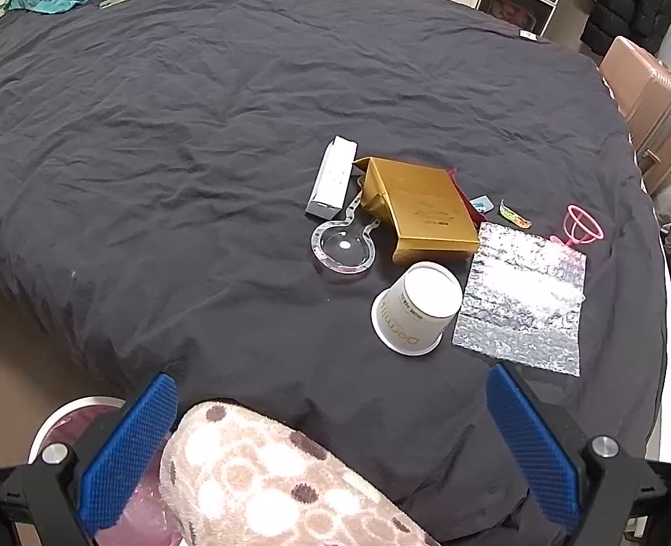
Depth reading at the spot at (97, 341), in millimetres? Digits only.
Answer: 298
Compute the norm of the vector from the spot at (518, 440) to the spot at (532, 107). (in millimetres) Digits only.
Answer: 767
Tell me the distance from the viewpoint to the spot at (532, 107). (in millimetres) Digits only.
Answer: 649
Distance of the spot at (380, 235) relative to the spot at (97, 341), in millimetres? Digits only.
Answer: 295
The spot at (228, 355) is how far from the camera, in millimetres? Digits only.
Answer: 278
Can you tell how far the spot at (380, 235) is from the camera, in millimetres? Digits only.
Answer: 382
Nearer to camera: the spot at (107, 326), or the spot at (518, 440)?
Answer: spot at (518, 440)
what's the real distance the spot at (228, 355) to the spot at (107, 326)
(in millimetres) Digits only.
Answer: 123
